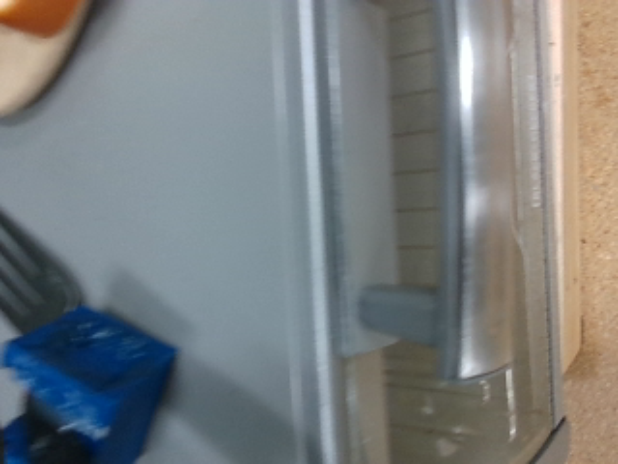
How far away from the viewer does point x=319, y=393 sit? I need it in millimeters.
The camera is 183 millimeters from point x=319, y=393.
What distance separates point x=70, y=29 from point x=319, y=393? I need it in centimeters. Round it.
~15 centimeters
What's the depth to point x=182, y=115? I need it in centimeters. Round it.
Around 20 centimeters.
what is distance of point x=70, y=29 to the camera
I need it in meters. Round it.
It's about 0.21 meters away.
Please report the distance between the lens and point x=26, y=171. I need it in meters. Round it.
Point x=26, y=171 sits about 0.25 meters away.
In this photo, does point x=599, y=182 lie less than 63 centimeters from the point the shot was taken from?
Yep
